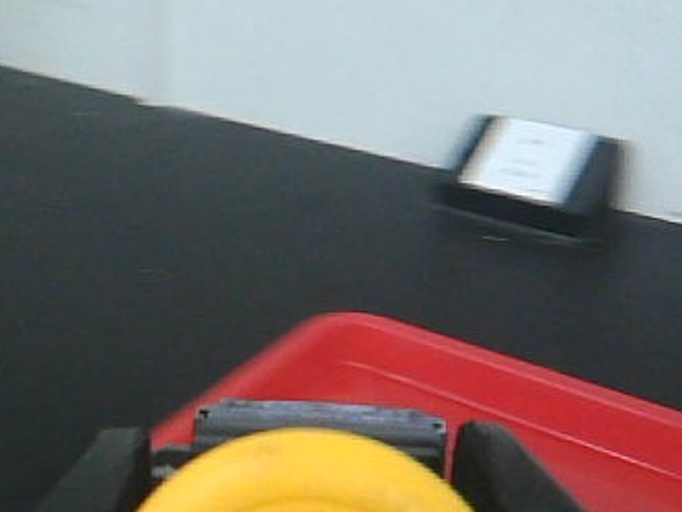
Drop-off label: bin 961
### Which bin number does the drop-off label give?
Bin 961

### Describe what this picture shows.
A slightly blurry view from above a gripper shows a yellow rounded object in front of a red tray on a black surface, with a small black box with a pale top near a white wall.

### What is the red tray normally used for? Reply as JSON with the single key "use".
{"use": "holding or carrying items"}

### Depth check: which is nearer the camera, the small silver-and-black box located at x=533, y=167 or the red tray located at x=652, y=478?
red tray

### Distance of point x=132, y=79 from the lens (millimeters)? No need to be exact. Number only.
1289

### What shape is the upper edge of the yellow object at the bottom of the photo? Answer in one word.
Curved

